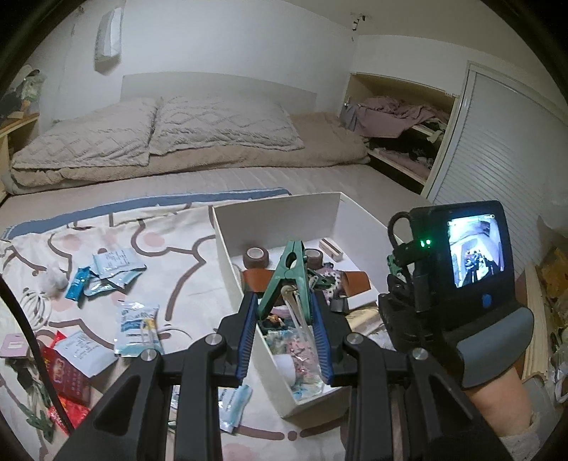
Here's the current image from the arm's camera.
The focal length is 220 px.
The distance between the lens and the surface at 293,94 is 1111 mm.
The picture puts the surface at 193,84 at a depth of 832 mm.
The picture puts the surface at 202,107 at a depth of 755 mm.
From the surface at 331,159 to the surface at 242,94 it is 580 mm.
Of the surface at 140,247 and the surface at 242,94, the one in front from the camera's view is the surface at 140,247.
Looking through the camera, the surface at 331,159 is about 1035 mm away.
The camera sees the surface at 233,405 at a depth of 192 mm.
